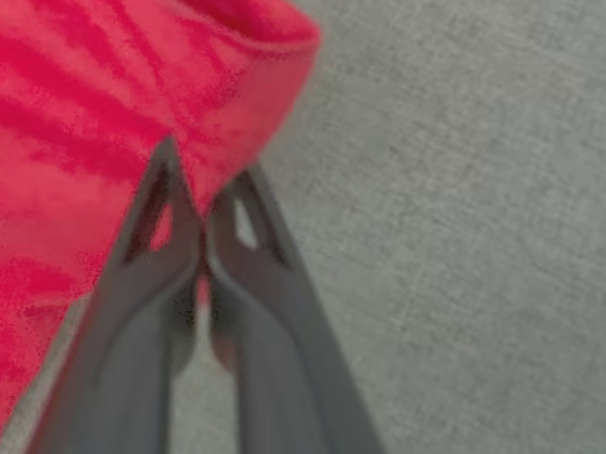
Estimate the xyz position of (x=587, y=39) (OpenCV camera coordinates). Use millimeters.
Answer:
(75, -50, 198)

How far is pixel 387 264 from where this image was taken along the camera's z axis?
0.600 feet

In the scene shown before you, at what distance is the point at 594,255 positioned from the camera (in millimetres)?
197

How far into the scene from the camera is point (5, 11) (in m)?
0.153

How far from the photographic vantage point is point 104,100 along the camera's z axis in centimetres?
15.8

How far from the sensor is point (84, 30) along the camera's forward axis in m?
0.157

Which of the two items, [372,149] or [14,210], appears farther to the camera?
[372,149]

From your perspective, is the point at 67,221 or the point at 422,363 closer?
the point at 67,221

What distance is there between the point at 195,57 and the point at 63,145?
0.037m

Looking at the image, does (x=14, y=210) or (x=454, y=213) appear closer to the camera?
(x=14, y=210)

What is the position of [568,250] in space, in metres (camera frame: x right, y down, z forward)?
(0.065, 0.005, 0.195)

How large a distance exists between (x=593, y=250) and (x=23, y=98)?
0.145m

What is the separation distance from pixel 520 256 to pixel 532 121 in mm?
34

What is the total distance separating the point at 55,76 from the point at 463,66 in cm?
10.2

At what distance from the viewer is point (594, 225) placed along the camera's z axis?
0.645 ft

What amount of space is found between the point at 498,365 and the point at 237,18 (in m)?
0.105

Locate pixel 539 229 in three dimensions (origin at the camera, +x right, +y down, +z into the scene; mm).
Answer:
(58, 0, 193)

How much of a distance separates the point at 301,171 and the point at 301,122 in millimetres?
12

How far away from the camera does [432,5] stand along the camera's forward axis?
0.615 ft

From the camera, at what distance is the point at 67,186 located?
0.526 ft

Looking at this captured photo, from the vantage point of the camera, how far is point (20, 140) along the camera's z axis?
159 millimetres
